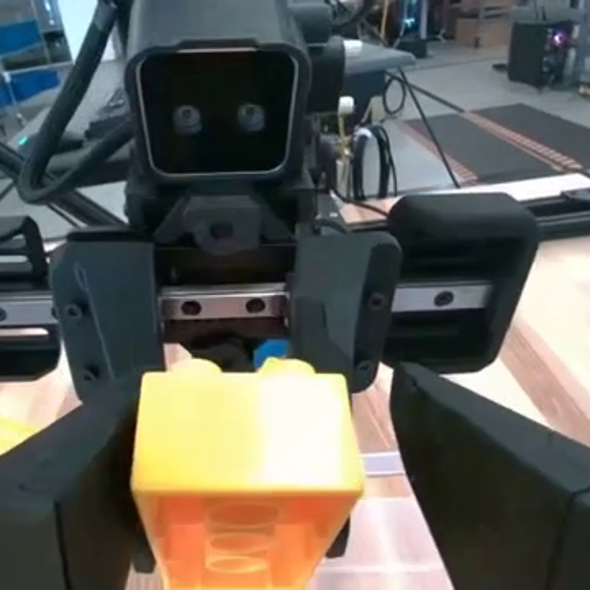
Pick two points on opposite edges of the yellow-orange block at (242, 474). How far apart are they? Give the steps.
True size ~ 3.2 cm
Endpoints: (133, 474), (363, 474)
Size in the image = 363 - 133 = 230 px
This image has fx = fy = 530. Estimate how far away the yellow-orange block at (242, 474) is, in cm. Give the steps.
Distance from the camera = focal length * true size / size in the image = 530 * 3.2 / 230 = 7.4 cm
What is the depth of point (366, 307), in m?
0.149
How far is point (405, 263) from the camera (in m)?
0.168
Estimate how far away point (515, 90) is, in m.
4.762
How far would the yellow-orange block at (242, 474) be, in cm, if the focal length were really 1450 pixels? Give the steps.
Distance from the camera = focal length * true size / size in the image = 1450 * 3.2 / 230 = 20.2 cm
